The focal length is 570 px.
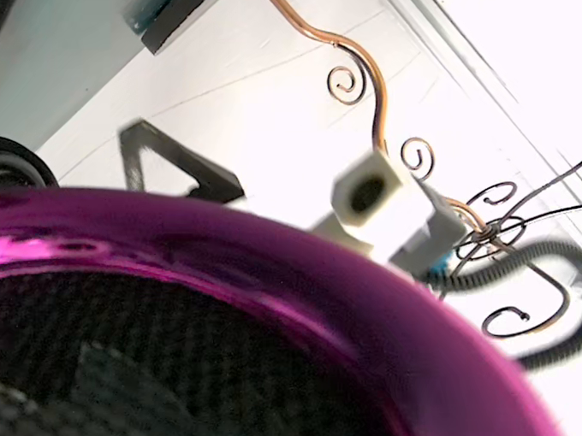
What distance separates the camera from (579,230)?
0.866 metres

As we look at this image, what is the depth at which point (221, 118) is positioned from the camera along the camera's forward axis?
0.708 meters

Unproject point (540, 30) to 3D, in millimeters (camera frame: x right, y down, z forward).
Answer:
(230, -179, 701)

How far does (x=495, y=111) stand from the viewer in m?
0.806

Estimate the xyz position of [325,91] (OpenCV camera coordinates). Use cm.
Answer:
(3.3, -14.4, 75.4)

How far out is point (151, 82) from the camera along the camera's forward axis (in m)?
0.674

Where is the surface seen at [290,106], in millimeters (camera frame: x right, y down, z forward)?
(-7, -127, 739)

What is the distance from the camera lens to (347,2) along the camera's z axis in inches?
29.86

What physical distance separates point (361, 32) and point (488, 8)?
0.412ft

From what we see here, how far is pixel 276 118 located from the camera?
733 millimetres

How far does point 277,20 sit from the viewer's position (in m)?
0.727

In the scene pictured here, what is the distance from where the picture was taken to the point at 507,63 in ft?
2.519

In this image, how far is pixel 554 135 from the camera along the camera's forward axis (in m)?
0.812
